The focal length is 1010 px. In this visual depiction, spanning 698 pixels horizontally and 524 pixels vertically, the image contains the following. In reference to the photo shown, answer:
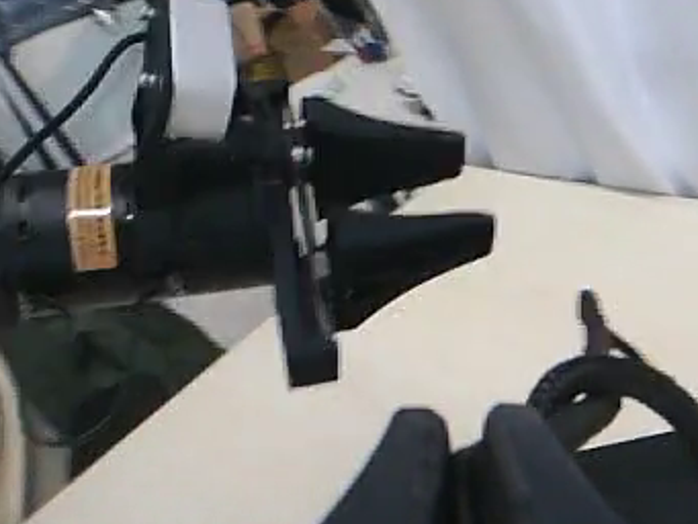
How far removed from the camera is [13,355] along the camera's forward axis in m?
1.104

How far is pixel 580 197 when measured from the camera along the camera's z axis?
2.515ft

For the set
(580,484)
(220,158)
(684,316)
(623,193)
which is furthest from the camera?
(623,193)

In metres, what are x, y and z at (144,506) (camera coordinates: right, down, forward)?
(-0.141, 0.169, 0.722)

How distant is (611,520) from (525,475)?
11 millimetres

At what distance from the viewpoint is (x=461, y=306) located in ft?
2.385

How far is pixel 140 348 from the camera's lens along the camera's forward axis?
1232mm

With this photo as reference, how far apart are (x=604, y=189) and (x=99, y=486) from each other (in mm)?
440

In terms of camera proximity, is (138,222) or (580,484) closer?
(580,484)

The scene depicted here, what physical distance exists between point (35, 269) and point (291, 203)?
95 millimetres

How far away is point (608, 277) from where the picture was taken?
0.662 meters

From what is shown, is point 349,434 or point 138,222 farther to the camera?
point 349,434

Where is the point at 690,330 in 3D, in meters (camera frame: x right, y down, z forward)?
(0.200, 0.040, 0.578)

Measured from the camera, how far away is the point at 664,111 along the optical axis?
0.659 m

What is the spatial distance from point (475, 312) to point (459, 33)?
0.818ft

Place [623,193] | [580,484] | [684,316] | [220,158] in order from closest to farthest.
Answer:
[580,484]
[220,158]
[684,316]
[623,193]

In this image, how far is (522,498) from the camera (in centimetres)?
9.1

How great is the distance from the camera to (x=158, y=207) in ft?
1.203

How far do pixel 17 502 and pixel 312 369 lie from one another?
686 mm

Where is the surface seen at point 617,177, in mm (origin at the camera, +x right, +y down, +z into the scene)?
(201, -64, 744)

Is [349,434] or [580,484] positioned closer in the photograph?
[580,484]

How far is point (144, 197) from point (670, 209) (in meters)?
0.439

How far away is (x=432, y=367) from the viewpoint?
0.682 meters
